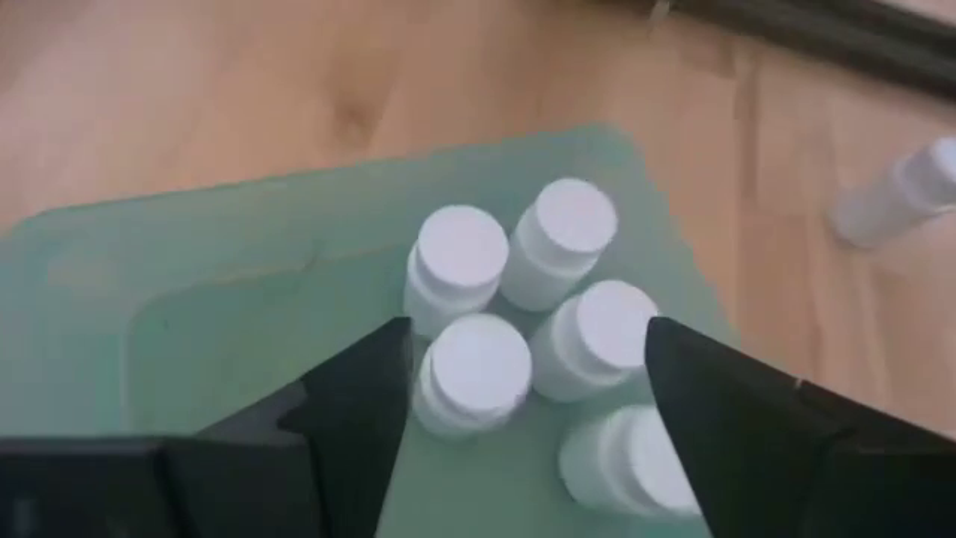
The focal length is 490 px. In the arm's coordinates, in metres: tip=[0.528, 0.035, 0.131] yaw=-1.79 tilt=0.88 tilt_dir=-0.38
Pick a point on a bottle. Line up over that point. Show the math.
Bottle: pixel (565, 230)
Spot straight below the gripper: (468, 419)
Error right in the picture ~ 0.038 m
Error up in the picture ~ 0.075 m
Picture right, in the arm's axes = (cos(yaw), sin(yaw)) = (cos(-1.79), sin(-1.79)) = (-0.217, -0.976)
Picture up, in the arm's axes = (-sin(yaw), cos(yaw)) = (0.976, -0.217)
Move = error right * picture right + error up * picture up = 0.038 * (-0.217, -0.976) + 0.075 * (0.976, -0.217) = (0.065, -0.053) m
Target = tip + move = (0.528, 0.035) + (0.065, -0.053) = (0.593, -0.018) m
Length of the move = sqrt(0.065**2 + (-0.053)**2) = 0.084 m
Lined up before moving (within 0.02 m)? 0.084 >= 0.02, so no
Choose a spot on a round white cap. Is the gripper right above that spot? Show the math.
Round white cap: pixel (480, 348)
Spot straight below the gripper: (468, 419)
Error right in the picture ~ 0.002 m
Error up in the picture ~ 0.023 m
Picture right, in the arm's axes = (cos(yaw), sin(yaw)) = (cos(-1.79), sin(-1.79)) = (-0.217, -0.976)
Picture up, in the arm's axes = (-sin(yaw), cos(yaw)) = (0.976, -0.217)
Move = error right * picture right + error up * picture up = 0.002 * (-0.217, -0.976) + 0.023 * (0.976, -0.217) = (0.022, -0.007) m
Target = tip + move = (0.528, 0.035) + (0.022, -0.007) = (0.550, 0.028) m
Length of the move = sqrt(0.022**2 + (-0.007)**2) = 0.023 m
Lined up (within 0.02 m)? 0.023 >= 0.02, so no
